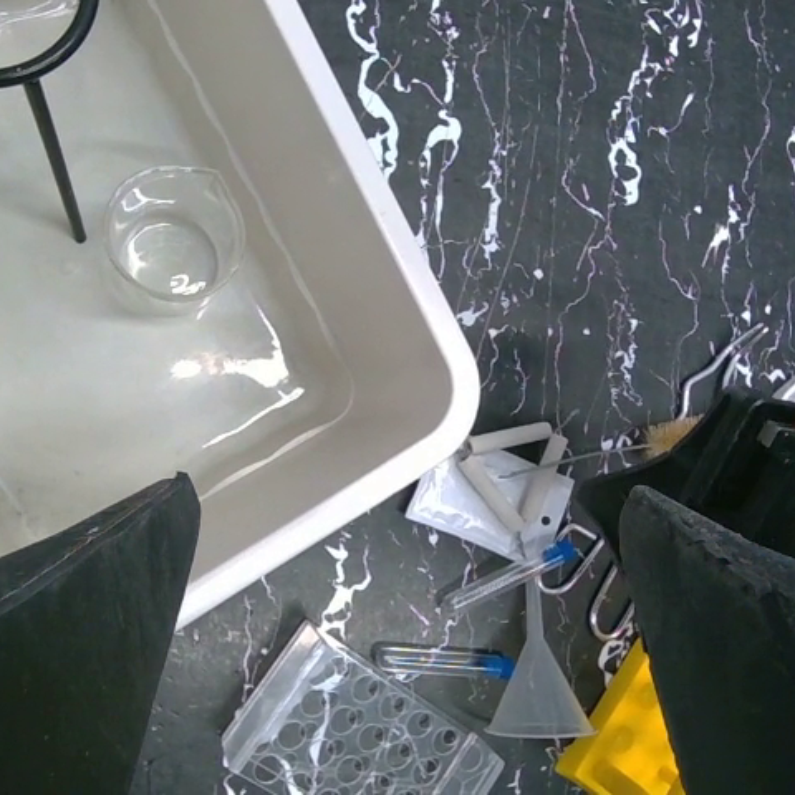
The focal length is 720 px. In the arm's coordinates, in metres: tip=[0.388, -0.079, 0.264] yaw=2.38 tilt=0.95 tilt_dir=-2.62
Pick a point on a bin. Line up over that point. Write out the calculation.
Bin: at (380, 232)
Where the gripper would land: (238, 448)
Gap right in the image: about 0.030 m
Gap up in the image: about 0.081 m
Image right, in the arm's axes = (cos(yaw), sin(yaw)) = (cos(2.38), sin(2.38)) = (-0.724, 0.690)
Image up, in the arm's axes = (-sin(yaw), cos(yaw)) = (-0.690, -0.724)
Move = gap right * image right + gap up * image up = 0.030 * (-0.724, 0.690) + 0.081 * (-0.690, -0.724) = (-0.078, -0.038) m
New position = tip + move = (0.388, -0.079) + (-0.078, -0.038) = (0.310, -0.117) m
Length of the move = sqrt((-0.078)^2 + (-0.038)^2) = 0.087 m
Lined up before moving (within 0.02 m)? 0.087 >= 0.02, so no
